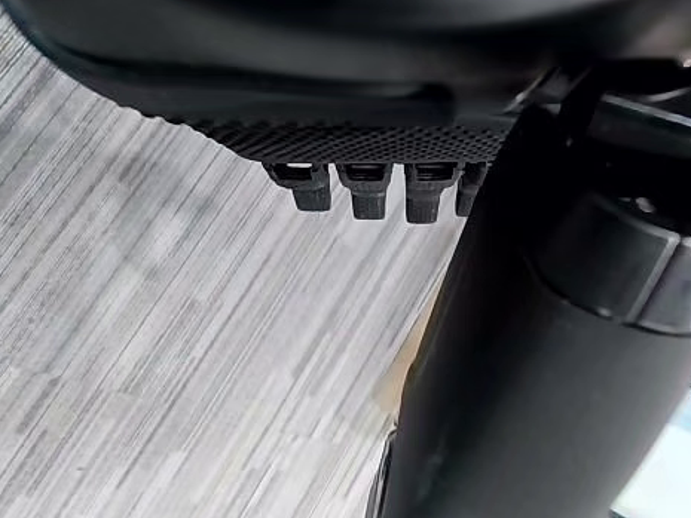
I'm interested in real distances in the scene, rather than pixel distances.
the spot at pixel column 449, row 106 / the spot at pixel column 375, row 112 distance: 1.1 cm
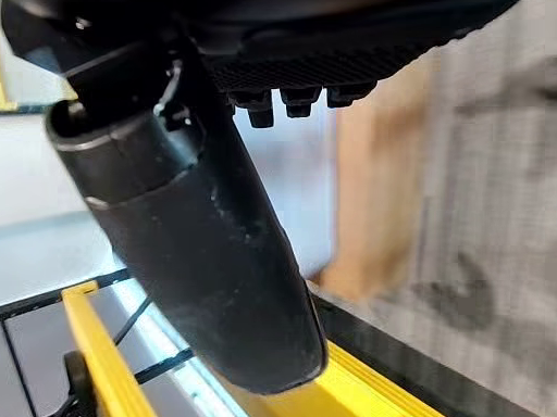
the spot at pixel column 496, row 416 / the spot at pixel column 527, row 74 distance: 65.5 cm
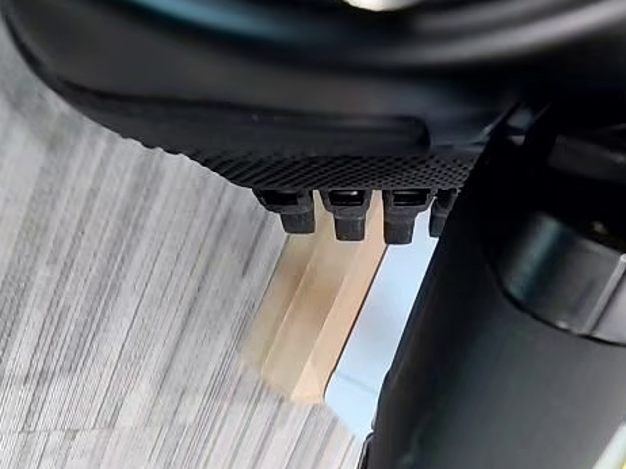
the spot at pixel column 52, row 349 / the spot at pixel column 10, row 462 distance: 18.9 cm
